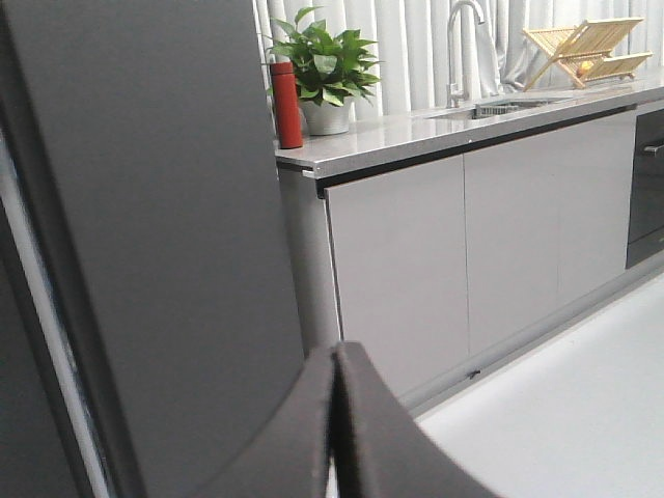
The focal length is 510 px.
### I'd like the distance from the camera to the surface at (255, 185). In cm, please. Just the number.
90.6

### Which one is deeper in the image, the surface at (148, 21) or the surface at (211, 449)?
surface at (211, 449)

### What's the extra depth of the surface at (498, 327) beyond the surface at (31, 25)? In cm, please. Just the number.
105.3

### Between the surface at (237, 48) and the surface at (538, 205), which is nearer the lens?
surface at (237, 48)

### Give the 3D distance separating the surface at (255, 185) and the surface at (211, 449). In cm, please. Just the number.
49.3

